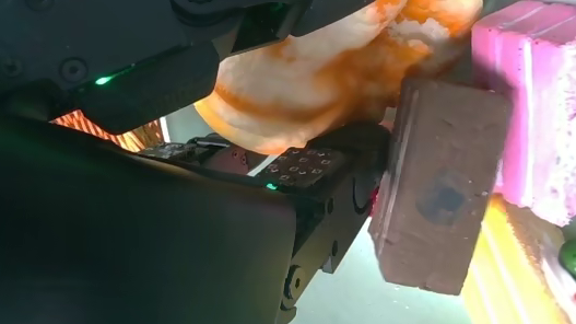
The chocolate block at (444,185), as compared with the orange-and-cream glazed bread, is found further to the right in the image.
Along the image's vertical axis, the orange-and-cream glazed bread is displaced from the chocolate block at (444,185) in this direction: up.
